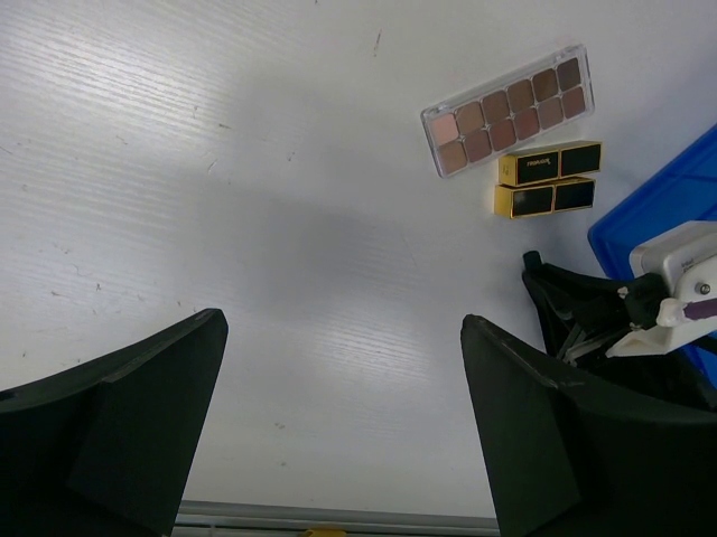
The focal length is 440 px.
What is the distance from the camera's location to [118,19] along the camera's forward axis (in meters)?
0.24

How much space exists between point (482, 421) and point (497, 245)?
25.2 centimetres

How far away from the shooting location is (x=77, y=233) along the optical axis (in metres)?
0.27

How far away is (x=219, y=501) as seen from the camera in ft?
1.20

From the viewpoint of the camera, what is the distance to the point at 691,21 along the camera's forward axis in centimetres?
33.7

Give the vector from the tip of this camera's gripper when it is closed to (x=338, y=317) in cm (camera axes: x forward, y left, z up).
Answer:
(19.1, 0.9, -1.8)

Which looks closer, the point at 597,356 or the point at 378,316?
the point at 597,356

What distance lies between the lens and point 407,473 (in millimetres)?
411

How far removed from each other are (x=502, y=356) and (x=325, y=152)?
8.74 inches

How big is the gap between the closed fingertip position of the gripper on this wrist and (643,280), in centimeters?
15.9

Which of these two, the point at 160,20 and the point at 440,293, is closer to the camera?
the point at 160,20

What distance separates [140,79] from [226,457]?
0.28 m

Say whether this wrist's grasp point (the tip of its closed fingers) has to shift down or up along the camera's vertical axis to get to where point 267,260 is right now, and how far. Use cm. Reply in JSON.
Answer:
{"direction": "up", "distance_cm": 2.5}

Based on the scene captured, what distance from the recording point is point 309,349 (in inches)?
13.49

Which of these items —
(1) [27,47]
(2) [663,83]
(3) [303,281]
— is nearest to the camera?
(1) [27,47]

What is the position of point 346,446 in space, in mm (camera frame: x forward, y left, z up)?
(382, 10, -152)

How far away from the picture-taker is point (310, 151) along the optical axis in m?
0.29

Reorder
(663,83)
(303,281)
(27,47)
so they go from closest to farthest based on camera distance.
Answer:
(27,47), (303,281), (663,83)

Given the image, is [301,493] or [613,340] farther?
[301,493]

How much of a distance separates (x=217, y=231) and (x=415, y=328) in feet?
0.56

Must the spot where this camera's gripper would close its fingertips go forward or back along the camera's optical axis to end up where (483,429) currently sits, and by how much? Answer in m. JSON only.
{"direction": "back", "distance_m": 0.023}

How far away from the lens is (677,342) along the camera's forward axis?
0.21 meters

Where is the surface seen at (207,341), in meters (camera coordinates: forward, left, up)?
(0.135, 0.046, -0.021)

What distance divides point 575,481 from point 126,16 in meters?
0.30

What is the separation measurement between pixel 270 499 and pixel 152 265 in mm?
228

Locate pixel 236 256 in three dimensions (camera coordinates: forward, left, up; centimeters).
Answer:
(30.5, 8.4, 1.1)

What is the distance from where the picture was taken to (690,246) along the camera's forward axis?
0.20 metres
